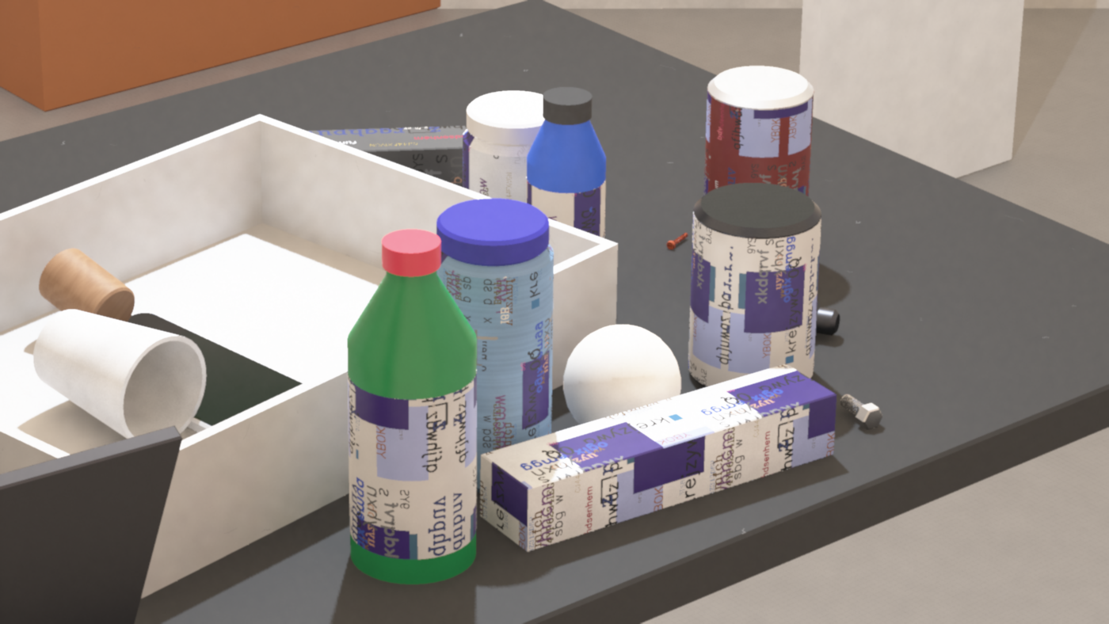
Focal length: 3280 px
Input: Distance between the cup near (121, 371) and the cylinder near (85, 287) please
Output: Approximately 0.14 m
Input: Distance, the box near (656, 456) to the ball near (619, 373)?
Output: Approximately 0.07 m
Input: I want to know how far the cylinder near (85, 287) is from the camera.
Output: Approximately 1.94 m
